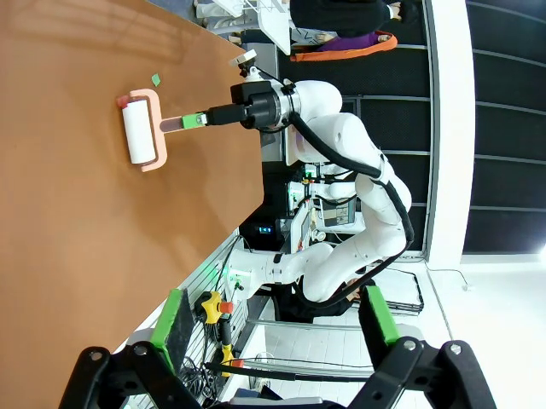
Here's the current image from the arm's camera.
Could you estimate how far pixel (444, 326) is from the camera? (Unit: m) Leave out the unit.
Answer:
2.42
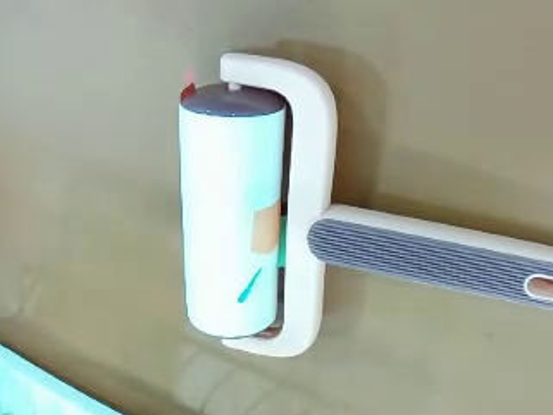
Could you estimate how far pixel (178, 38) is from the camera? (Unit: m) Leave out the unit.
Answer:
0.27
